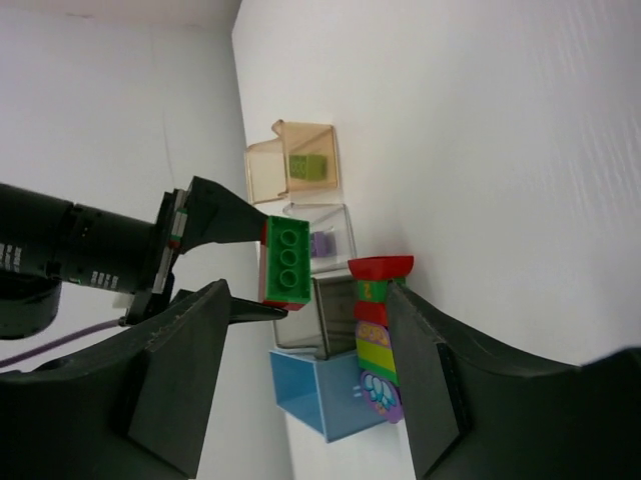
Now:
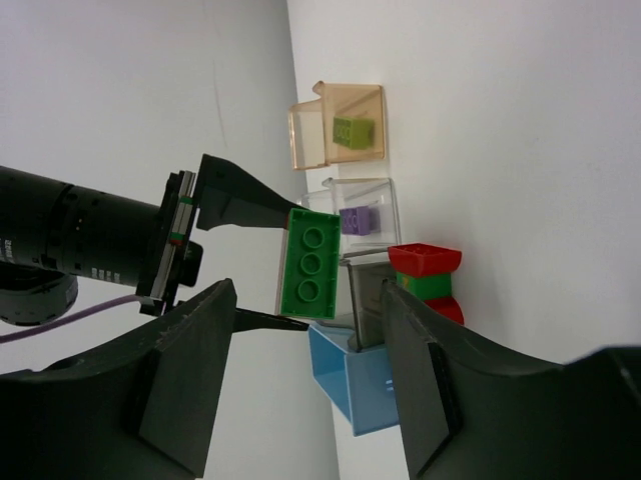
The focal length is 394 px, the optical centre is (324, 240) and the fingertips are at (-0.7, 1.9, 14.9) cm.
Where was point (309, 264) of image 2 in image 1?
[287, 258]
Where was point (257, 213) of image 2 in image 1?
[237, 227]
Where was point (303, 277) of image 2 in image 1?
[283, 268]
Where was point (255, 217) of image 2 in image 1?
[234, 232]
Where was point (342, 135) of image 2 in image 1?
[296, 169]
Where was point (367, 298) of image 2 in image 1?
[331, 309]
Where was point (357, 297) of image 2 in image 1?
[321, 308]
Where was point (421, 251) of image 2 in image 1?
[378, 259]
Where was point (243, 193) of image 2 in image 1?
[227, 208]
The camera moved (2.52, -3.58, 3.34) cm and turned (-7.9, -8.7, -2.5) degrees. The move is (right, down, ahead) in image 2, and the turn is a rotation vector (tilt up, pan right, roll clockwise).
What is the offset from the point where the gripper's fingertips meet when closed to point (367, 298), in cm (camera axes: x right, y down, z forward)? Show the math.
Same point in image 1: (331, 309)
Lens distortion: small
Corrected for the turn = (331, 309) rotated by (7.9, 8.7, 2.5) degrees = (389, 256)
Shift in y = 256 − 298 = -42 px
Pixels from centre = 256 − 240 = 16 px
Depth = (focal length × move down − pixels from centre × move ahead) / shift = (394 × (-3.58) − 16 × 3.34) / (-42) = (-1410.52 − 53.44) / (-42) = -1463.96 / (-42) = 34.9 cm
Right of the camera = (x − centre x) × depth / focal length = (367 − 324) × 34.9 / 394 = 3.8 cm
Down from the camera = (y − centre y) × depth / focal length = (298 − 240) × 34.9 / 394 = 5.1 cm
Offset = (right, down, depth) − fingertips = (3.8, 5.1, 34.9) − (-0.7, 1.9, 14.9) = (4.5, 3.2, 20.0) cm
Would closing now pinch that exact spot? no
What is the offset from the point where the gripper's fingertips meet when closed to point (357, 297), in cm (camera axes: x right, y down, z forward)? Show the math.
Same point in image 1: (321, 308)
Lens distortion: small
Corrected for the turn = (321, 308) rotated by (7.9, 8.7, 2.5) degrees = (379, 254)
Shift in y = 254 − 297 = -43 px
Pixels from centre = 254 − 240 = 14 px
Depth = (focal length × move down − pixels from centre × move ahead) / shift = (394 × (-3.58) − 14 × 3.34) / (-43) = (-1410.52 − 46.76) / (-43) = -1457.28 / (-43) = 33.9 cm
Right of the camera = (x − centre x) × depth / focal length = (357 − 324) × 33.9 / 394 = 2.8 cm
Down from the camera = (y − centre y) × depth / focal length = (297 − 240) × 33.9 / 394 = 4.9 cm
Offset = (right, down, depth) − fingertips = (2.8, 4.9, 33.9) − (-0.7, 1.9, 14.9) = (3.5, 3.0, 19.0) cm
Would closing now pinch that exact spot? no
